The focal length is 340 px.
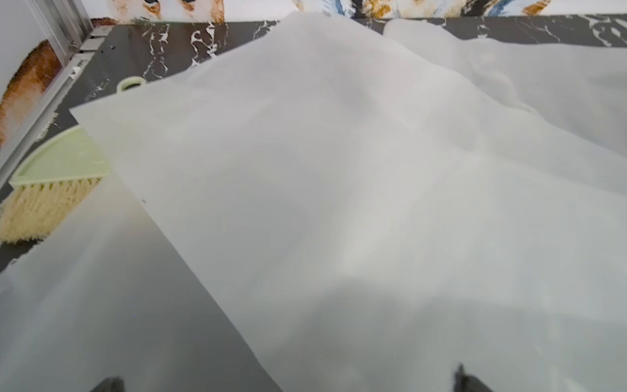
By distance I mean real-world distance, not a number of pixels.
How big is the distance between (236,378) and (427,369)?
89mm

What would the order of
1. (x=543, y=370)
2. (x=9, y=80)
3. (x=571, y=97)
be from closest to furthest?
(x=543, y=370), (x=571, y=97), (x=9, y=80)

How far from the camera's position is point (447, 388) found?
0.154 m

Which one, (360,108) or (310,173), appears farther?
(360,108)

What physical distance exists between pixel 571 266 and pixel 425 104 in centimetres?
13.9

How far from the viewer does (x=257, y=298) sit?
0.176 m

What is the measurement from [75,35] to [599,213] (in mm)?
517

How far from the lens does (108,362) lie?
0.501 feet

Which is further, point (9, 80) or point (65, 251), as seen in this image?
point (9, 80)

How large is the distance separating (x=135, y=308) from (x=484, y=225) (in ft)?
0.655

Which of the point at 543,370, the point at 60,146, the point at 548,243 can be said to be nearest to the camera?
the point at 543,370

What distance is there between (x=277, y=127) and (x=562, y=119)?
0.694ft

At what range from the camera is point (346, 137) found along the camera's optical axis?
0.248m

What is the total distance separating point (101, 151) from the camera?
0.239 metres

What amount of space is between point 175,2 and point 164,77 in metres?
0.123

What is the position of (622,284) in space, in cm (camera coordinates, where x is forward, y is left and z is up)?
(18.4, -15.8, -4.3)

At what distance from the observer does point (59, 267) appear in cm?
17.2

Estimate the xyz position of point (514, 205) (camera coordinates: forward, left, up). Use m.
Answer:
(0.214, -0.122, -0.005)

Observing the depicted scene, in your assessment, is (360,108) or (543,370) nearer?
(543,370)

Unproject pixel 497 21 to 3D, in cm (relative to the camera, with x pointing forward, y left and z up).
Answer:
(36.0, -18.5, 16.5)

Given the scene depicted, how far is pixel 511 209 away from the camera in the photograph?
21.2 cm

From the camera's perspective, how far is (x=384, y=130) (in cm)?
25.2

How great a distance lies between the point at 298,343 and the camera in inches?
6.43
